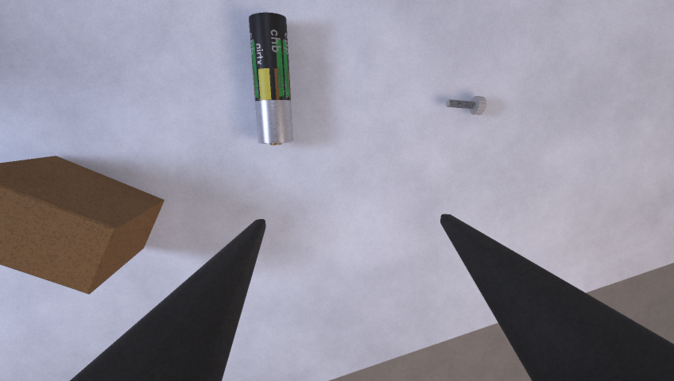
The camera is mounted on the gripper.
The lateral offset of the bolt from the gripper fingertips is 8.4 cm right.
Right now, the box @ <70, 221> is 12.4 cm from the gripper tips.
Measured from the fingertips, the battery is 10.1 cm away.
Relative to my fingers, point <457, 93> is on my right.
To bring the tool in line with point <652, 100>, nudge it right.
